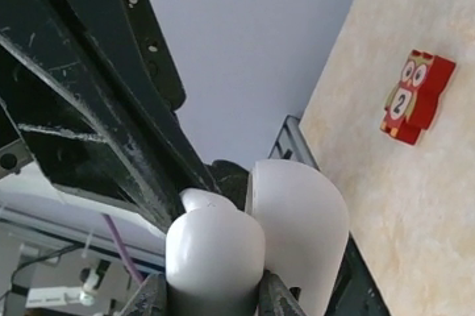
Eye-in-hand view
**Give me a length estimate for the red block. In inches, please.**
2.7 inches

**What's the depth of the red block in this frame, in inches?**
17.0 inches

